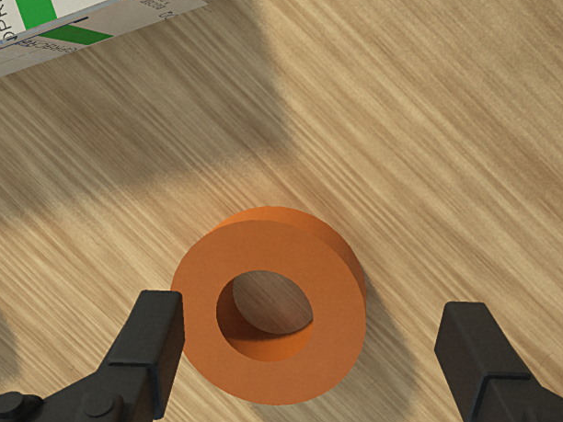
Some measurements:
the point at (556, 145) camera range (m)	0.137
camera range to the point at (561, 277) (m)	0.145
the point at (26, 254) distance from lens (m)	0.181
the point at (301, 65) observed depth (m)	0.145
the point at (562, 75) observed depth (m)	0.132
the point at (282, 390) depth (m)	0.152
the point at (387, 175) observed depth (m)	0.148
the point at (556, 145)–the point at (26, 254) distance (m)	0.191
